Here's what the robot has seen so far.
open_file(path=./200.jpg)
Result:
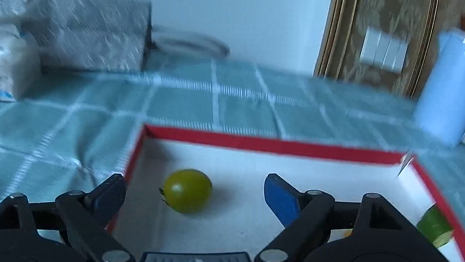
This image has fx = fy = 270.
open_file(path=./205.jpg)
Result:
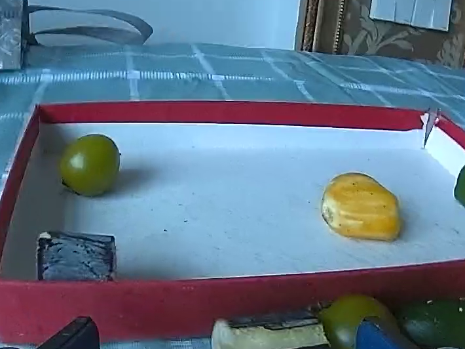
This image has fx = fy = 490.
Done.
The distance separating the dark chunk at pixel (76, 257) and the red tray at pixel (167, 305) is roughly 0.039 m.
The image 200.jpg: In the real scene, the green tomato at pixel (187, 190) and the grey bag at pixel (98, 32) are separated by 0.321 m, point to point.
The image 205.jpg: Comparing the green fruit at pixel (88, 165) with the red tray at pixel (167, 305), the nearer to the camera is the red tray.
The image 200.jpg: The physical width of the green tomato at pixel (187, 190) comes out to 0.036 m.
